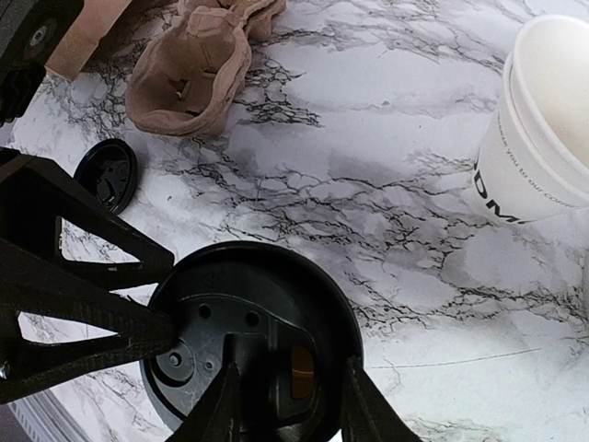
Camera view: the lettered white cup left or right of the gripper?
Right.

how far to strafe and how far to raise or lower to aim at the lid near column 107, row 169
Left: 18.9 centimetres and up: 0.4 centimetres.

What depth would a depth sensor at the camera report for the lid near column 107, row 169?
29.6 centimetres.

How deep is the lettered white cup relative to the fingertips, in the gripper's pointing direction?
4.7 centimetres.

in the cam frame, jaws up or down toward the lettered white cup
Up.

